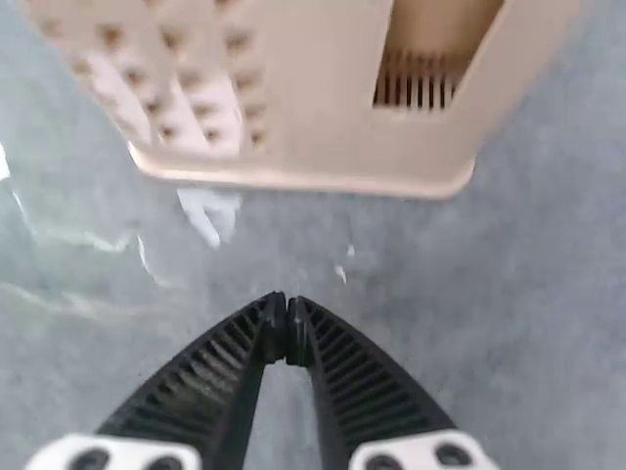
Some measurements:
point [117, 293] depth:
0.18m.
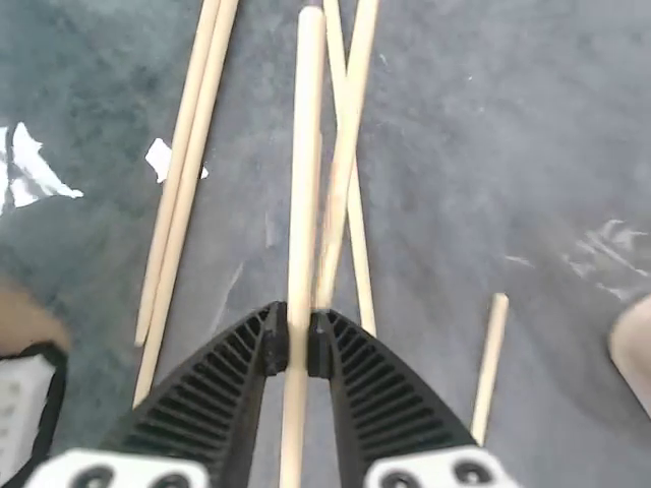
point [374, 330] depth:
0.20m.
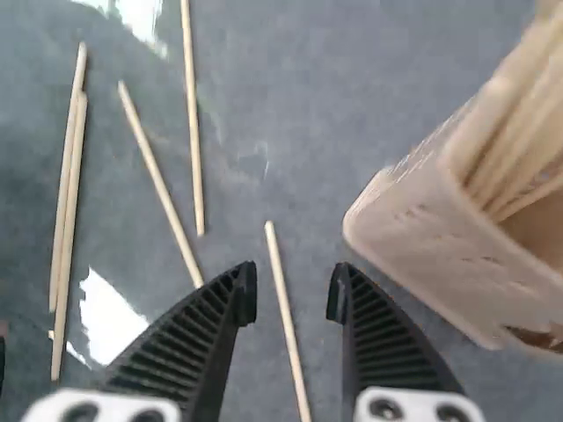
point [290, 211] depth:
0.29m.
